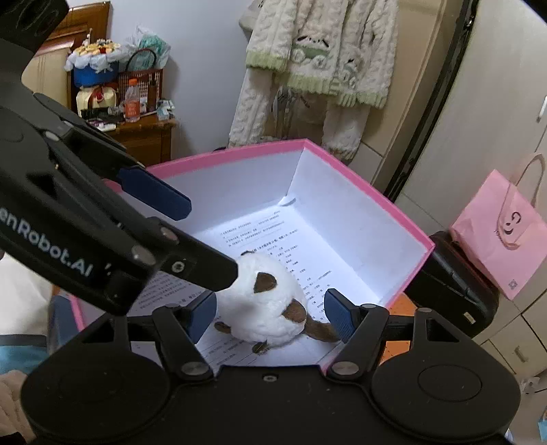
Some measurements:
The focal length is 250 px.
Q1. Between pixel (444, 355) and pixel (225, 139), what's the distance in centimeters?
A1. 157.3

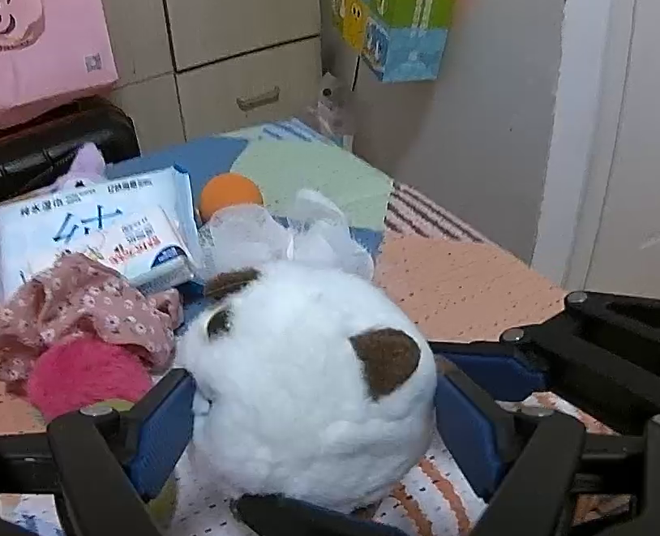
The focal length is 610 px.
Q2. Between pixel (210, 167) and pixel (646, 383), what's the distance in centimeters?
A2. 38.1

